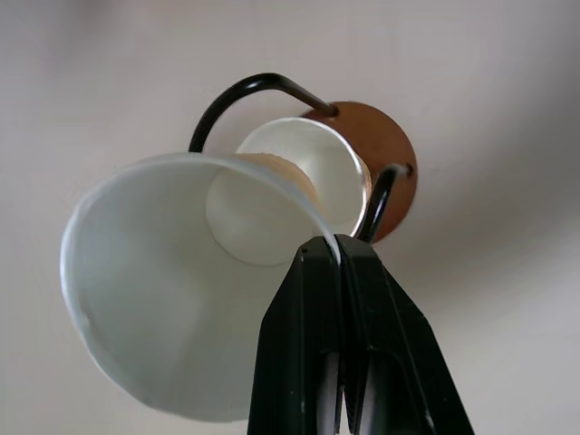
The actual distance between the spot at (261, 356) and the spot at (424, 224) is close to 22 cm.
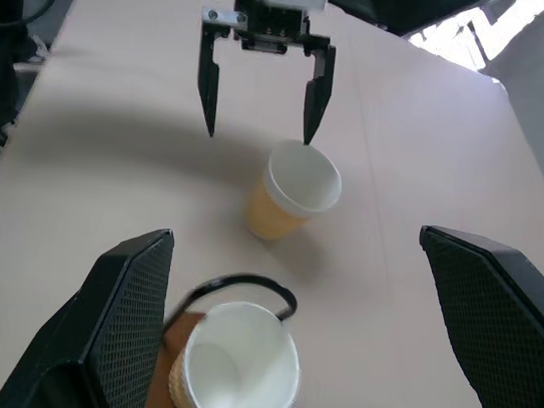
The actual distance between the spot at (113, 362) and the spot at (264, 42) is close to 28 cm.
